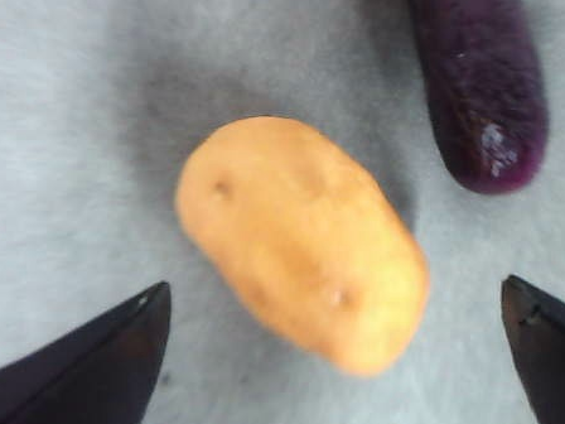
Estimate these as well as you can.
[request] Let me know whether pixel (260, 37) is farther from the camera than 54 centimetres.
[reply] no
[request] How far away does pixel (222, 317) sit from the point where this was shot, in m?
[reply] 0.229 metres
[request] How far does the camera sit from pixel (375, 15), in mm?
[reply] 230 millimetres
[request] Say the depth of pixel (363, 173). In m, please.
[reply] 0.185 metres
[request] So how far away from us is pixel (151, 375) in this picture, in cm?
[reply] 12.4 centimetres
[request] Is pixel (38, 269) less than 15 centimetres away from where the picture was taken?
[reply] no
